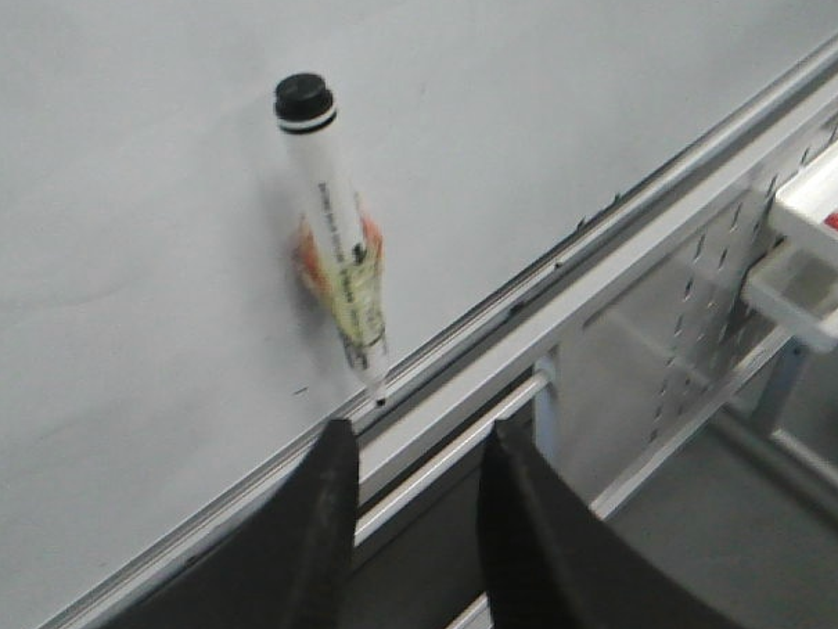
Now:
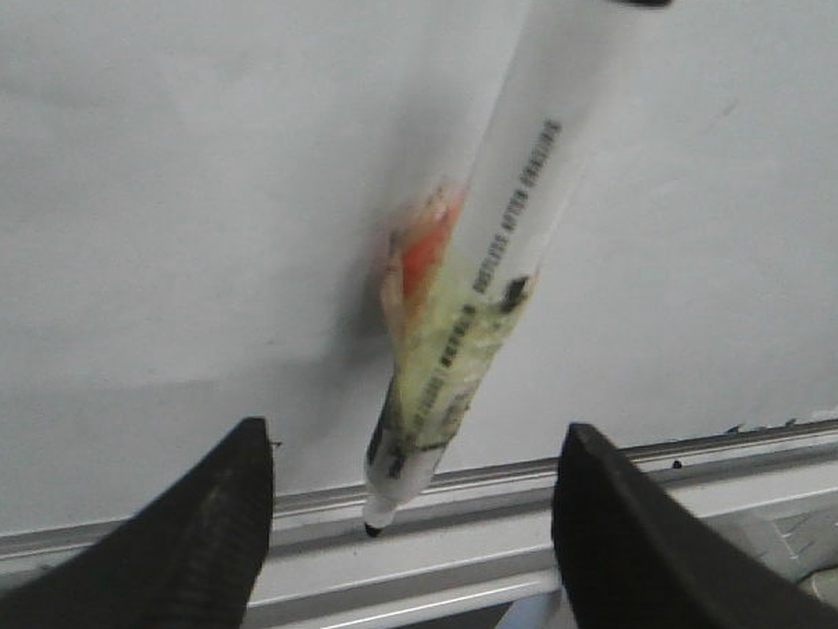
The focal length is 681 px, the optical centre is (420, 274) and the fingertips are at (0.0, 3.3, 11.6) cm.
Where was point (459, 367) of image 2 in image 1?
[357, 299]
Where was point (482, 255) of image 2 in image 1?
[331, 247]
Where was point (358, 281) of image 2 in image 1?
[292, 283]
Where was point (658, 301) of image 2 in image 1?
[465, 188]
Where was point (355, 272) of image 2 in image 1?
[287, 279]
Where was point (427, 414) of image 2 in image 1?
[359, 328]
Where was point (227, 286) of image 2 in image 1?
[233, 322]
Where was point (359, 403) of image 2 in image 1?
[333, 344]
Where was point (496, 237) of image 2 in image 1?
[332, 237]
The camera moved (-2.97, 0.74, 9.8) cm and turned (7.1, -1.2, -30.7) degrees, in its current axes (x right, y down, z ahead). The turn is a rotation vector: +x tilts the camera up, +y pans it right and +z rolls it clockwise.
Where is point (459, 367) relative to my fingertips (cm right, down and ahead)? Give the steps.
Same point in image 1: (357, 299)
Lens distortion: small
Without the rotation = (357, 299) rotated by (-7.1, 1.2, 30.7) degrees = (344, 348)
Disparity in x = 344 - 459 = -115 px
Pixels from centre = 344 - 420 = -76 px
Depth = (focal length · move right - pixels from centre · move ahead) / disparity = (681 · (-2.97) - (-76) · 9.8) / (-115) = (-2022.57 - (-744.8)) / (-115) = -1277.77 / (-115) = 11.1 cm
Right of the camera = (x - centre x) · depth / focal length = (459 - 420) · 11.1 / 681 = 0.6 cm
Down from the camera = (y - centre y) · depth / focal length = (367 - 274) · 11.1 / 681 = 1.5 cm
From the fingertips = (right, down, depth) - fingertips = (0.6, 1.5, 11.1) - (0.0, 3.3, 11.6) = (0.6, -1.8, -0.5) cm
Between the fingers? no
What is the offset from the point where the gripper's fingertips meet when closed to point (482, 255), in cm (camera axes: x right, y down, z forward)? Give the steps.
Same point in image 1: (331, 247)
Lens distortion: small
Without the rotation = (331, 247) rotated by (-7.1, 1.2, 30.7) degrees = (349, 290)
Disparity in x = 349 - 482 = -133 px
Pixels from centre = 349 - 420 = -71 px
Depth = (focal length · move right - pixels from centre · move ahead) / disparity = (681 · (-2.97) - (-71) · 9.8) / (-133) = (-2022.57 - (-695.8)) / (-133) = -1326.77 / (-133) = 10.0 cm
Right of the camera = (x - centre x) · depth / focal length = (482 - 420) · 10.0 / 681 = 0.9 cm
Down from the camera = (y - centre y) · depth / focal length = (255 - 274) · 10.0 / 681 = -0.3 cm
From the fingertips = (right, down, depth) - fingertips = (0.9, -0.3, 10.0) - (0.0, 3.3, 11.6) = (0.9, -3.6, -1.6) cm
Between the fingers? no
